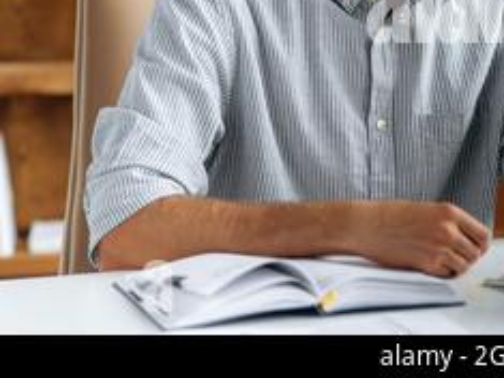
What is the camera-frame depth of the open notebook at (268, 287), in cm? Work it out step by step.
Opposite edges: (132, 304), (440, 278)
Real span parallel to the image plane ≈ 25.3 cm
Apparent span = √((440 − 132)² + (304 − 278)²) = 309 px
Focal length ≈ 3180 px
Depth = focal length × real span / apparent span = 3180 × 25.3 / 309 = 260.4 cm
